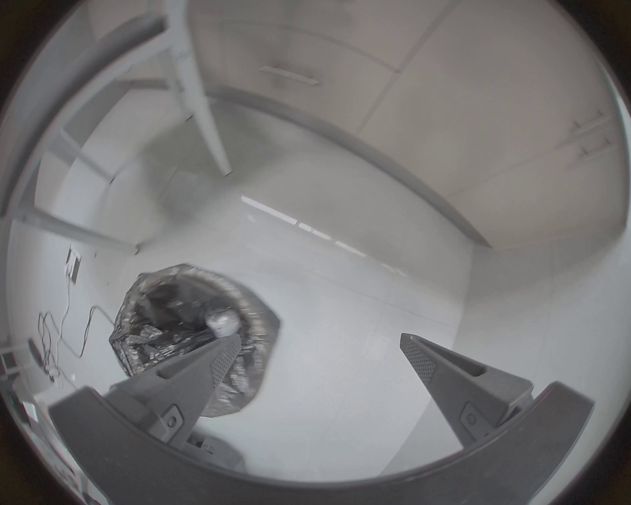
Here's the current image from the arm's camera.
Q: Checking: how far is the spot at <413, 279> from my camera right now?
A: Around 56.4 cm.
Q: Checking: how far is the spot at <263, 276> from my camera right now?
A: Around 44.6 cm.
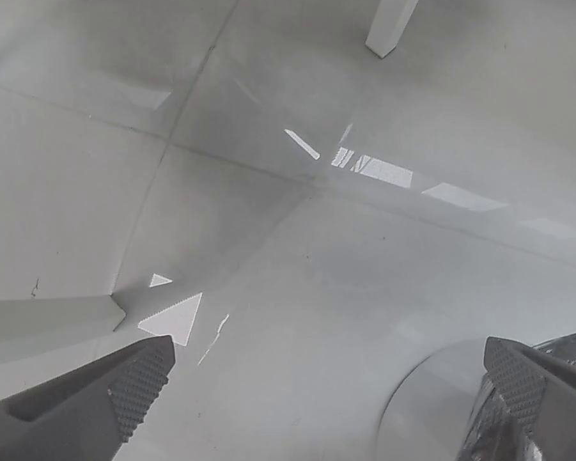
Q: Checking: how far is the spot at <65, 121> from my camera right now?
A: Around 29.2 cm.
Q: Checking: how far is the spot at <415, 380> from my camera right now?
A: Around 27.6 cm.
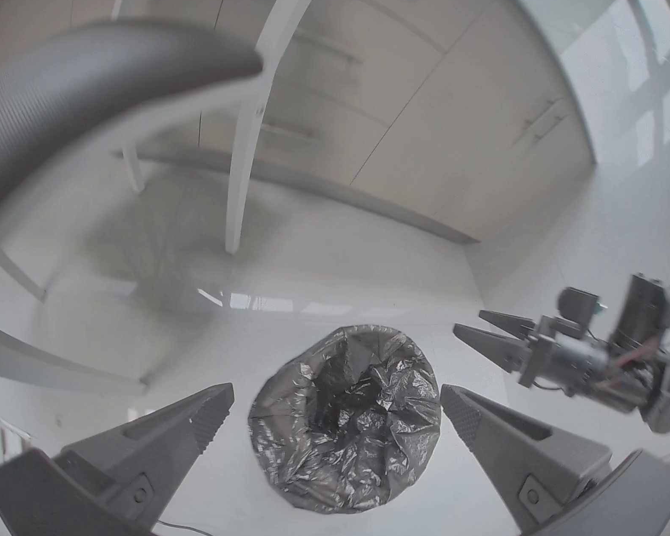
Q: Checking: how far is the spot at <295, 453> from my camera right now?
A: Around 18.0 cm.
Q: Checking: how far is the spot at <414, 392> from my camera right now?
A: Around 29.1 cm.
